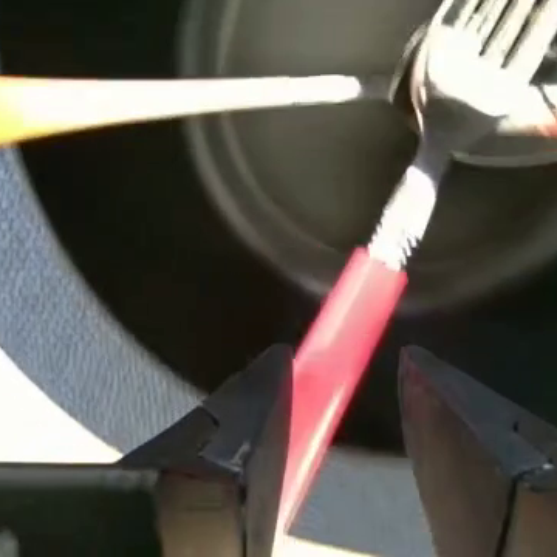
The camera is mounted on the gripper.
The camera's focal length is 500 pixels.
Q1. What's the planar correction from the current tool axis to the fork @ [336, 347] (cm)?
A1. 0.3 left / 0.9 up

